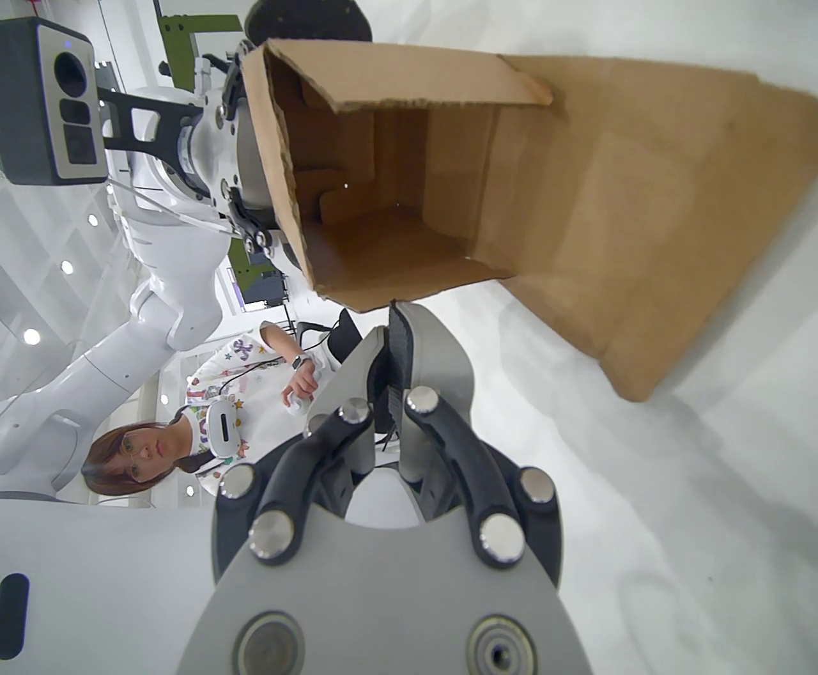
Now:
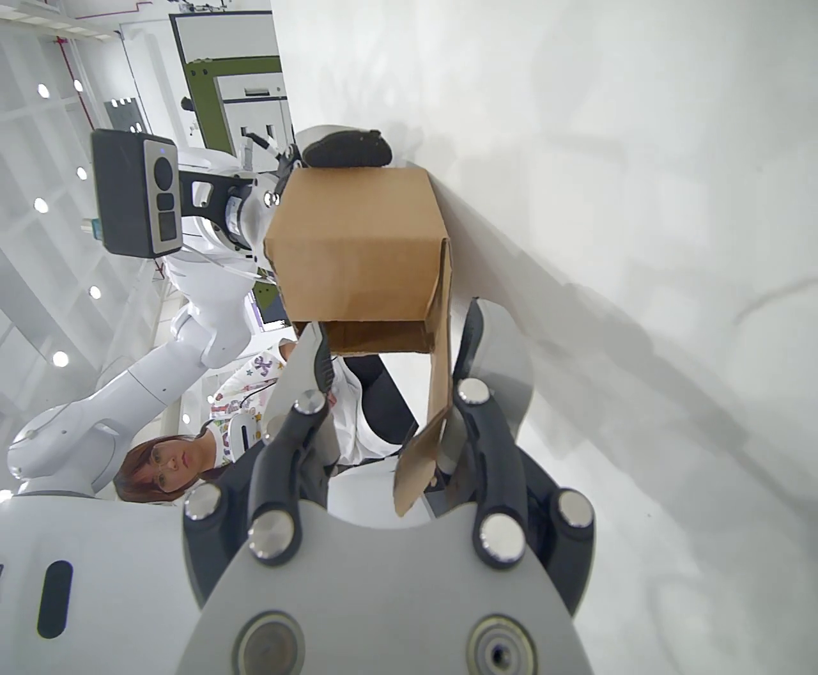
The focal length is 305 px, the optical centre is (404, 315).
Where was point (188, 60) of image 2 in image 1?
[163, 14]
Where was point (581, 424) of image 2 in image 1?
[634, 463]
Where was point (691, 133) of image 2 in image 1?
out of view
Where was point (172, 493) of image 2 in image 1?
[146, 483]
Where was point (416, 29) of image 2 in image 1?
out of view
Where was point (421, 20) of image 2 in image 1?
out of view
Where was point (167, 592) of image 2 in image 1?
[135, 603]
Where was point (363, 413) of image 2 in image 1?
hidden
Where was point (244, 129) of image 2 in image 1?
hidden
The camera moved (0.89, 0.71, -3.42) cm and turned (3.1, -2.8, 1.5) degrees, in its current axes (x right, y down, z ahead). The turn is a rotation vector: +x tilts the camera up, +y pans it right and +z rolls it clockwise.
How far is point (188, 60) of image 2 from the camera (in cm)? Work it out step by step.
Match in image 1: (163, 14)
Lens distortion: too large to triangulate
Depth ≈ 109.2 cm
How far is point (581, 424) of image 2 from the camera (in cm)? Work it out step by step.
Match in image 1: (634, 463)
Lens distortion: too large to triangulate
Depth ≈ 12.2 cm
